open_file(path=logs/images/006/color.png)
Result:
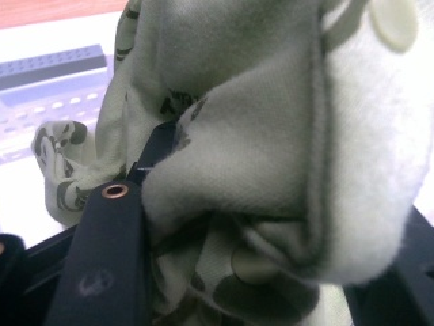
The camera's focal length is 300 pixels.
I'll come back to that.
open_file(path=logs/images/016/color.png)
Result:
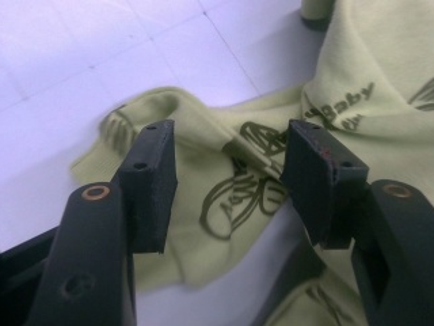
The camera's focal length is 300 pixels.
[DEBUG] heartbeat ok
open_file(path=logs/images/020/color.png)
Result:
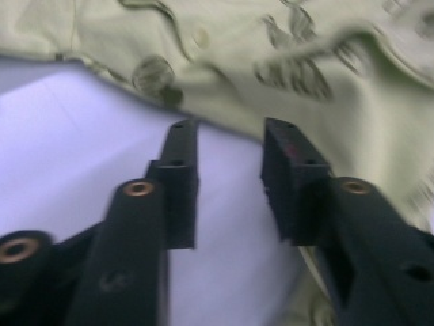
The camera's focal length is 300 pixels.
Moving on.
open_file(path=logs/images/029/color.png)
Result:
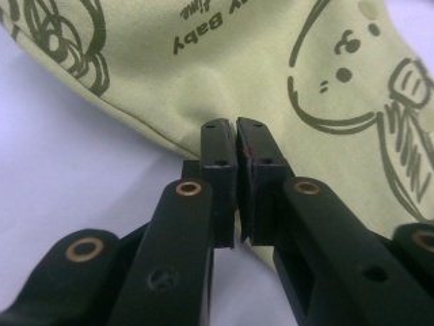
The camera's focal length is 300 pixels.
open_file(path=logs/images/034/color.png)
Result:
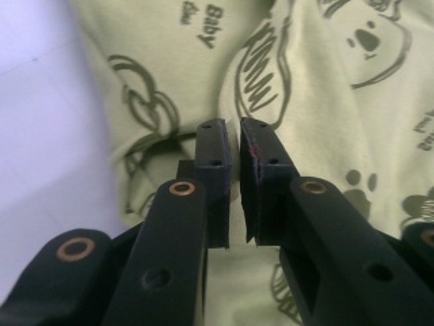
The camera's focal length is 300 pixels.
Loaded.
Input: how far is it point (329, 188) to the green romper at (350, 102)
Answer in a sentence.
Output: From point (329, 188) to the green romper at (350, 102) it is 7 cm.
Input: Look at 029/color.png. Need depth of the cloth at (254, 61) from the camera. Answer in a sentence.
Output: The z-distance from the camera to the cloth at (254, 61) is 12 cm.
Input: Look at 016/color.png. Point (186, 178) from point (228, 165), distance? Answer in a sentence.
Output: Measured point to point, point (186, 178) and point (228, 165) are 2 cm apart.
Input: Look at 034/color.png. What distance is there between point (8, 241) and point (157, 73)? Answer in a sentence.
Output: Taking depth into account, point (8, 241) and point (157, 73) are 8 cm apart.
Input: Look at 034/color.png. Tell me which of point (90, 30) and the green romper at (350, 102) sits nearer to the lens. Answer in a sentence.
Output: In the depth comparison of point (90, 30) and the green romper at (350, 102), the closer one is point (90, 30).
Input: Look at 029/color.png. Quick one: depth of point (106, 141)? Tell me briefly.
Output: Measured from the camera, point (106, 141) is 11 cm away.
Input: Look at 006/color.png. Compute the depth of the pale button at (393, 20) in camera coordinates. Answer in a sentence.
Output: From where the picture was taken, the pale button at (393, 20) is about 5 cm away.
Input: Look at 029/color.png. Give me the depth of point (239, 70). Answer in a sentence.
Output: From where the picture was taken, point (239, 70) is about 12 cm away.
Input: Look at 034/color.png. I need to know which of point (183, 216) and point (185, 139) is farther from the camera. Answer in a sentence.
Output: Between point (185, 139) and point (183, 216), the one that lies farther from the camera is point (185, 139).
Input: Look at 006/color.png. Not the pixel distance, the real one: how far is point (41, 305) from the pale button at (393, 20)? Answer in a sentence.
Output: Taking depth into account, point (41, 305) and the pale button at (393, 20) are 9 cm apart.
